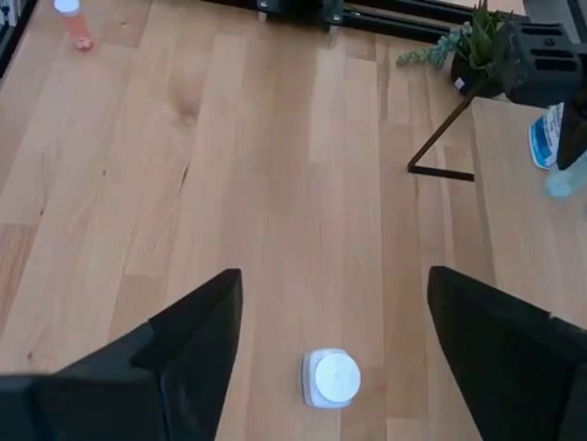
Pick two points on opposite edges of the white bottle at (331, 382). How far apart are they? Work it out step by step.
True size ~ 4.7 cm
Edges: (331, 348), (331, 408)
Size in the image = 408 - 348 = 60 px
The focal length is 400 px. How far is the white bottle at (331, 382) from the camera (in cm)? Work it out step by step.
Depth = focal length * true size / size in the image = 400 * 4.7 / 60 = 31.3 cm
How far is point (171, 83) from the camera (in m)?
0.514
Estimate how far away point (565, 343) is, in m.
0.064
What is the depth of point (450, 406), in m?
0.412
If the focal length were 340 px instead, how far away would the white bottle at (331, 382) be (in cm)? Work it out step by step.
Depth = focal length * true size / size in the image = 340 * 4.7 / 60 = 26.6 cm
